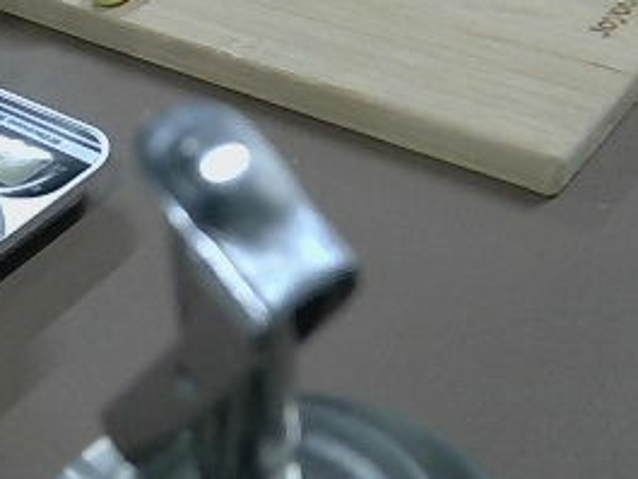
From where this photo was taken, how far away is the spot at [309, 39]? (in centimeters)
46.8 cm
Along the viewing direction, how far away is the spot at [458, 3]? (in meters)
0.487 m
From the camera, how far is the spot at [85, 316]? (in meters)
0.366 m
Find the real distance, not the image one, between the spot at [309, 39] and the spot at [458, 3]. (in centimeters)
6.7 cm
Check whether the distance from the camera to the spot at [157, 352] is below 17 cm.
No
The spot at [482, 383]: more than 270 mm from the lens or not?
Yes
